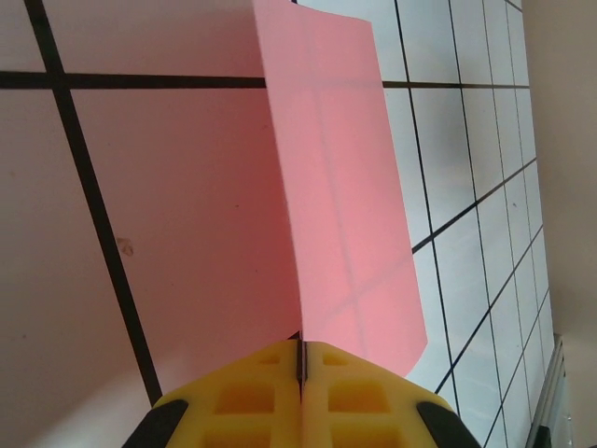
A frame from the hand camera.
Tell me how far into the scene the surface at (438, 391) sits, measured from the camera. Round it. Approximately 25 centimeters.
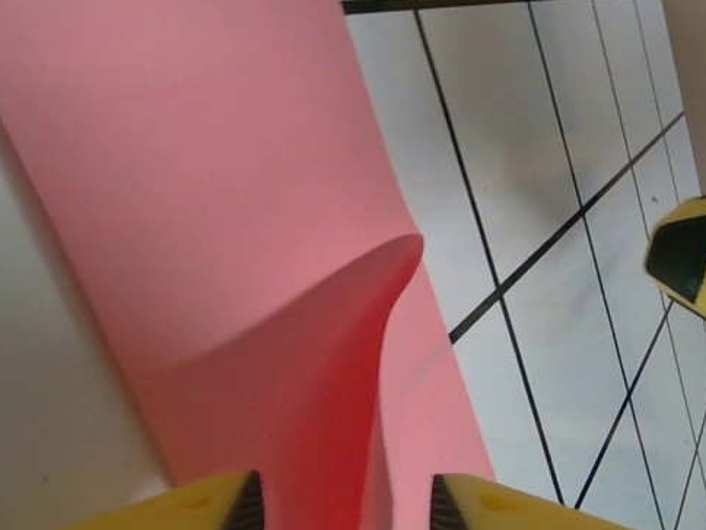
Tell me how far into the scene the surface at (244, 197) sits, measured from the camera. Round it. Approximately 12 centimeters.
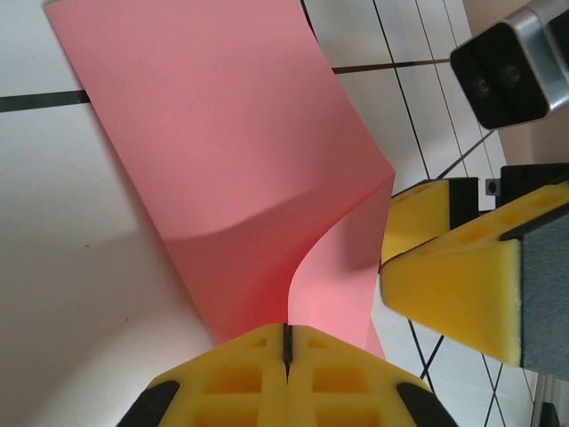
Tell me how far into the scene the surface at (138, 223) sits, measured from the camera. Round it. Approximately 11 centimeters.
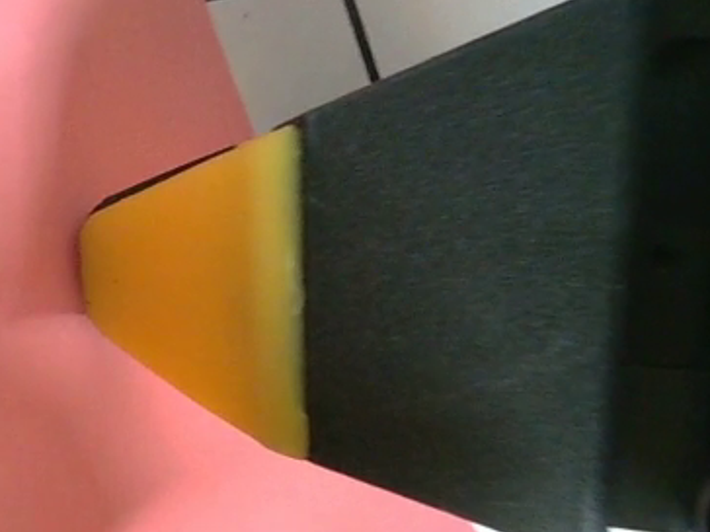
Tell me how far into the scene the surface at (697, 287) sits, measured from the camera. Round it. Approximately 8 centimeters.
